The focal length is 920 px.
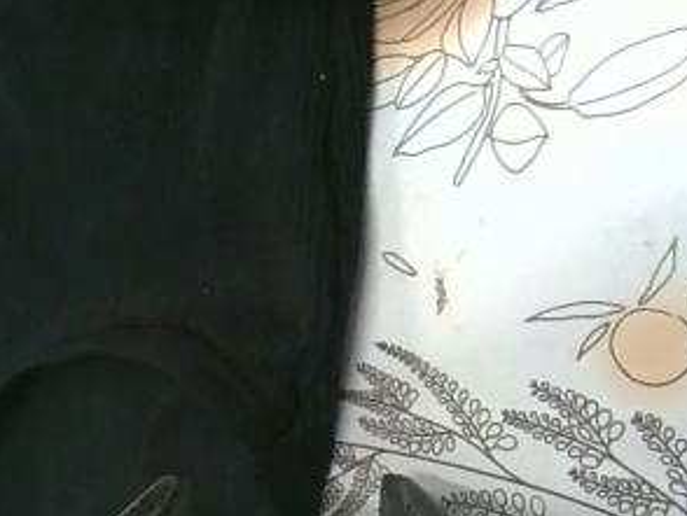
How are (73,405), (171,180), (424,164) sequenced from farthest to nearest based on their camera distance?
(73,405) > (171,180) > (424,164)

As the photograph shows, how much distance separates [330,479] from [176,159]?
6.7 cm

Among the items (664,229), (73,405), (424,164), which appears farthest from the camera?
(73,405)

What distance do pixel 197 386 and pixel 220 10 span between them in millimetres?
67

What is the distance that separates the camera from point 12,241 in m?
0.210

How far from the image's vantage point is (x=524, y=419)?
0.451ft

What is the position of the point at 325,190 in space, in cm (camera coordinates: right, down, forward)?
(-0.3, -1.1, 15.5)

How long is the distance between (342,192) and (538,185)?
3.3 centimetres

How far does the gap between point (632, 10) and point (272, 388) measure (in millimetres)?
81

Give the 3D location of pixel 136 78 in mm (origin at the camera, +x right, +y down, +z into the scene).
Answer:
(-41, -35, 183)

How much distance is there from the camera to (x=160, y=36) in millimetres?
179

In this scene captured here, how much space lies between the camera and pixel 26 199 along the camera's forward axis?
0.206 metres

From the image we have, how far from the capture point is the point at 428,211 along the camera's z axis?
0.485ft

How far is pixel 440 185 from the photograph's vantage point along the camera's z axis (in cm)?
14.7

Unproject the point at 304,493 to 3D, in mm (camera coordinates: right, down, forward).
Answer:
(-7, 42, 159)

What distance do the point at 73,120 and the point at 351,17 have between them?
0.072 metres

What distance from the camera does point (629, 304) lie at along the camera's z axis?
12.8cm

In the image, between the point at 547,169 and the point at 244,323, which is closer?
the point at 547,169

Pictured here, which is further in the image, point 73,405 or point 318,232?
point 73,405

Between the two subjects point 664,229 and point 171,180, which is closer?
point 664,229

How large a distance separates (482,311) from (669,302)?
28 mm

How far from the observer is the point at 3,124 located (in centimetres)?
21.1

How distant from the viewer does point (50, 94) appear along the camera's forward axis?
0.201m
